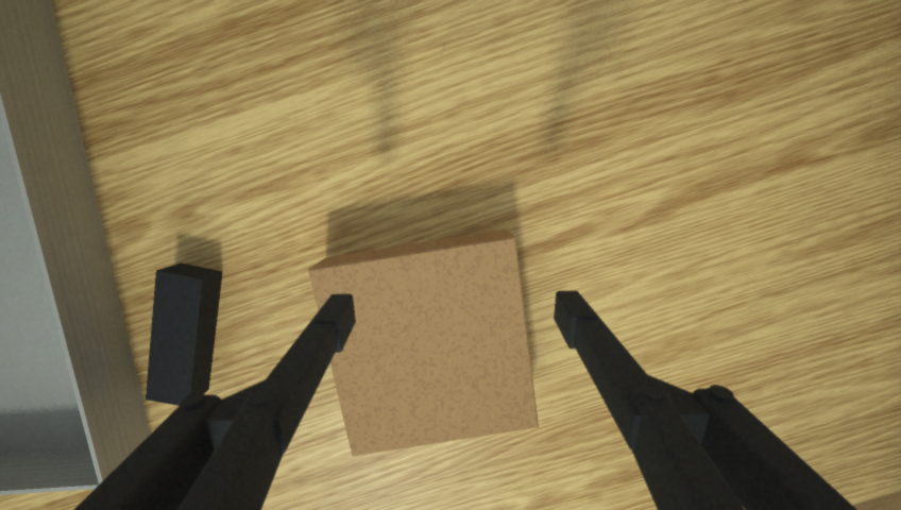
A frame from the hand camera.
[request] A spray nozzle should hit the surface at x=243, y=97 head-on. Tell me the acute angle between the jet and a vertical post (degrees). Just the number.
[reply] 0
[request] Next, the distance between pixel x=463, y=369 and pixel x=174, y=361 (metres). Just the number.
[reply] 0.15
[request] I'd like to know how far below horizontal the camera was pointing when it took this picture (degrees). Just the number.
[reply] 79
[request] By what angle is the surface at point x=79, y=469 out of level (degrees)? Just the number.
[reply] 90
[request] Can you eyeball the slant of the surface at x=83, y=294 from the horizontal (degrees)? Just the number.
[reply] 90
